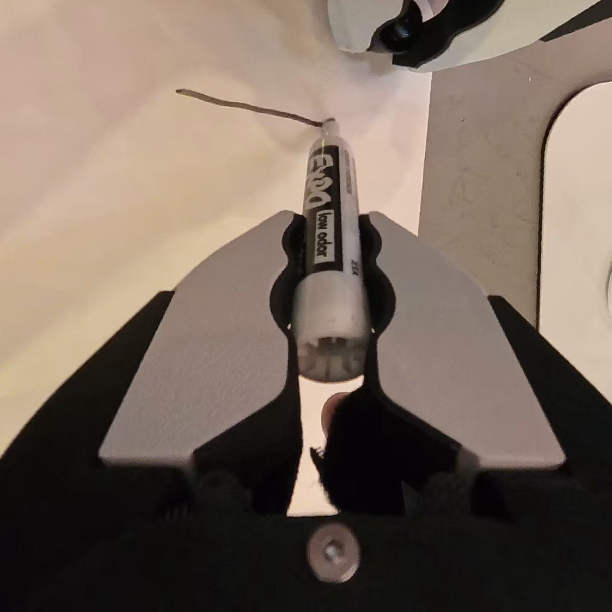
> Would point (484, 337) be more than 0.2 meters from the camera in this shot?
No
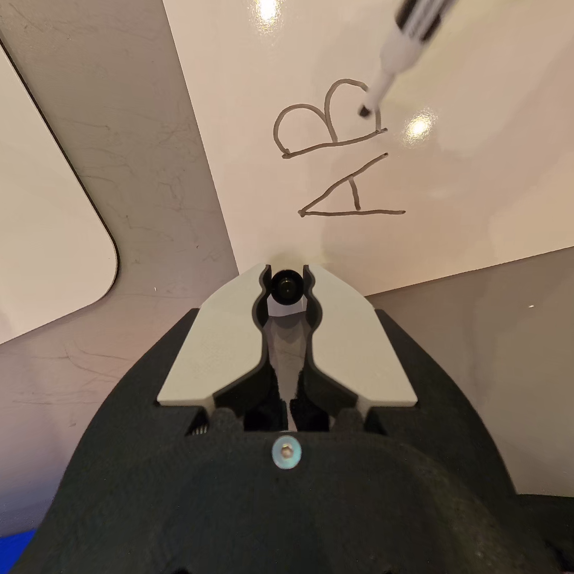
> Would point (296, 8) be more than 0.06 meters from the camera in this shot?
Yes
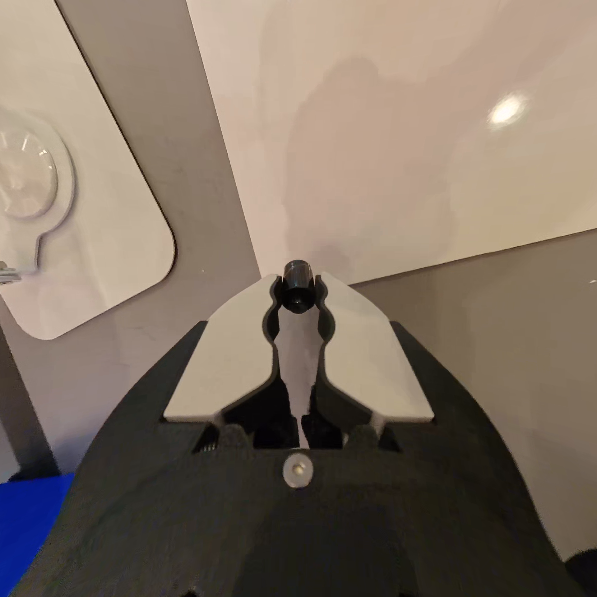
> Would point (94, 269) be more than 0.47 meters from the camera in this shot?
No
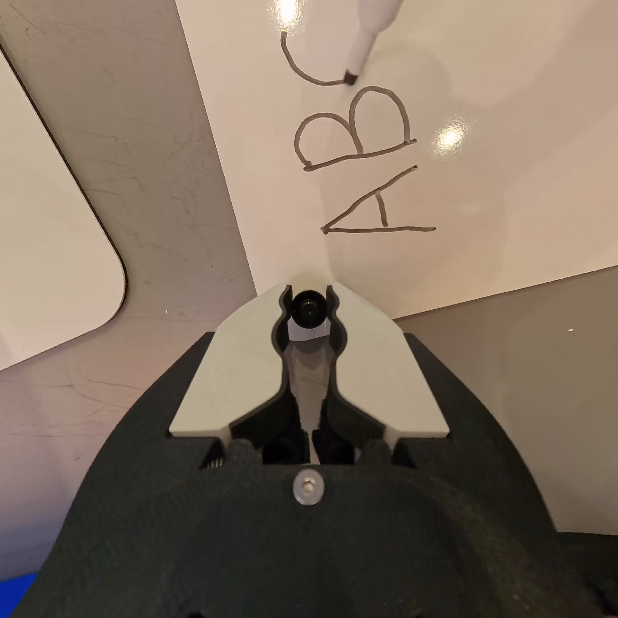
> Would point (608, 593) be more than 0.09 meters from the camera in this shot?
Yes
